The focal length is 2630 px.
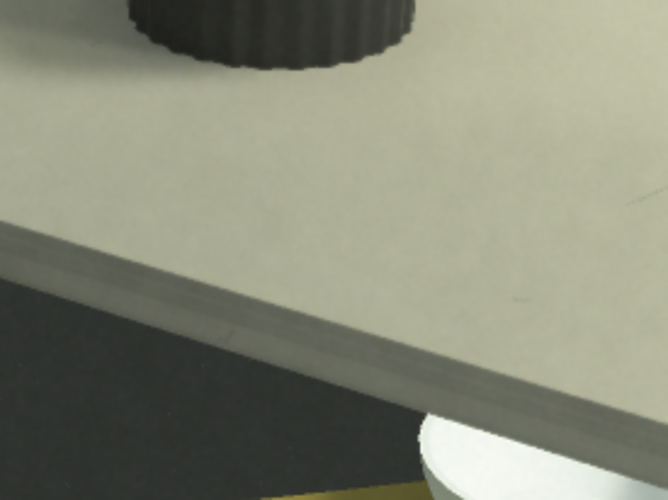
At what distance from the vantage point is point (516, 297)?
1.307ft

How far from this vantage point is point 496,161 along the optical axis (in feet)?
1.44

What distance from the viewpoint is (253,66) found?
18.43 inches

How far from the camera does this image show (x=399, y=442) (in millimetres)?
2558
